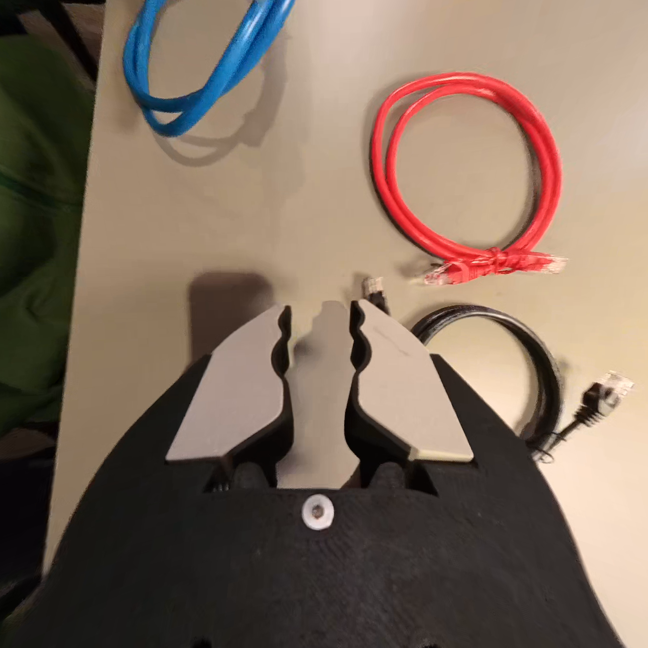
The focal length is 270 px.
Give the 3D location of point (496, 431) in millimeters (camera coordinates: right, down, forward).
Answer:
(43, 27, 68)

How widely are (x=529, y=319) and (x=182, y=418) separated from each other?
0.736ft

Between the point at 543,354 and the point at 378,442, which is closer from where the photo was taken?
the point at 378,442

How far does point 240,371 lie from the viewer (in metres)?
0.087

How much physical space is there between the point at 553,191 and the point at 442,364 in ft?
0.670

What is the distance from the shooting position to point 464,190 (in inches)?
7.87

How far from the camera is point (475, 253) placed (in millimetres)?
179

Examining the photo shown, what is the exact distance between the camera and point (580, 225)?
0.699 ft

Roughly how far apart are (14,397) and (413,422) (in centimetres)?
33.9

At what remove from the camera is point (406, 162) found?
19.4cm

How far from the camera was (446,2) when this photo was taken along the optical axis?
0.216 m

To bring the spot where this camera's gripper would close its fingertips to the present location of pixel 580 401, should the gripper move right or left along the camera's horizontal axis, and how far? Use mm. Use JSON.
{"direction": "right", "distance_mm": 184}

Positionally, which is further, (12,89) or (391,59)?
(12,89)

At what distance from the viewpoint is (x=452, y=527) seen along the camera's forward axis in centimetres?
4.8

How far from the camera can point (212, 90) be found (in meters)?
0.115

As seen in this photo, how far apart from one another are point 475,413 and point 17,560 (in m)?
0.363

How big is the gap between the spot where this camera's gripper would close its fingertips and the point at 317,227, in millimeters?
64

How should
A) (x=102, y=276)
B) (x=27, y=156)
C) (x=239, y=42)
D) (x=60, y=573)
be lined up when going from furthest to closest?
(x=27, y=156), (x=102, y=276), (x=239, y=42), (x=60, y=573)

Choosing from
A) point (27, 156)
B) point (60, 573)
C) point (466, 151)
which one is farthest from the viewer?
point (27, 156)

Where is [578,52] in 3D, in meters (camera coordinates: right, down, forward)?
(0.218, -0.233, 0.234)

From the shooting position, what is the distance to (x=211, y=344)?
6.26 inches

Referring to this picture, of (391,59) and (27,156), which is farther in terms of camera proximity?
(27,156)

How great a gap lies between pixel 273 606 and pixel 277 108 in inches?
9.28

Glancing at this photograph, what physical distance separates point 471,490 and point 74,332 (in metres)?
0.192

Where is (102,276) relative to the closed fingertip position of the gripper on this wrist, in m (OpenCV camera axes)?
(-0.124, -0.018, 0.009)

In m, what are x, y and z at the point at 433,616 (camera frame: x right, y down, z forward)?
(0.016, 0.042, 0.039)

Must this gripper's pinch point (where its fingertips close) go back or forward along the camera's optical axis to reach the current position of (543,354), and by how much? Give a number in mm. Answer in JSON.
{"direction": "forward", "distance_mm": 39}
